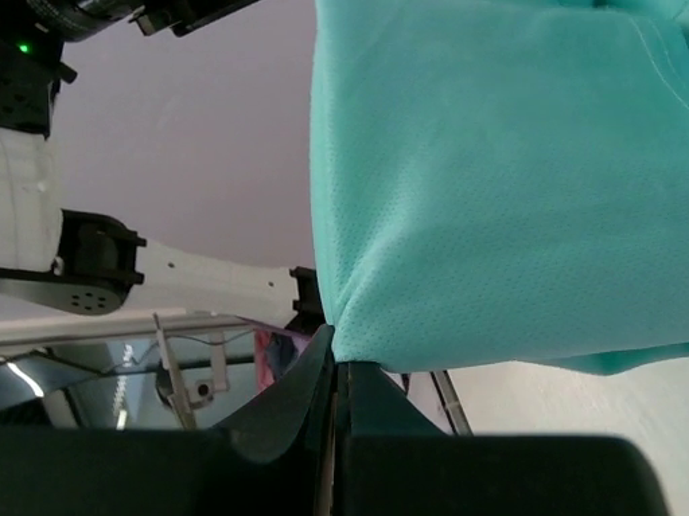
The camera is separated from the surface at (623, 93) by 17.3 cm.
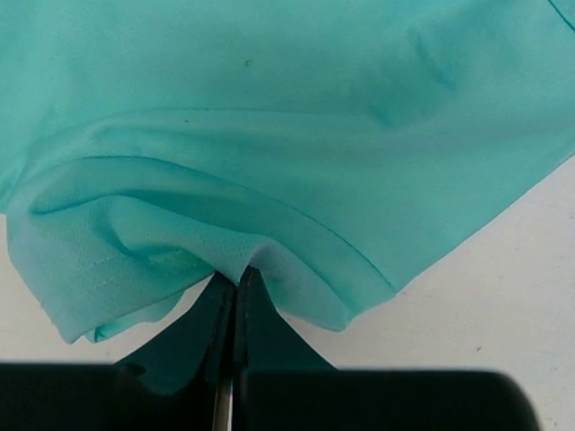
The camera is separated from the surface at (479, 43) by 18.2 cm.
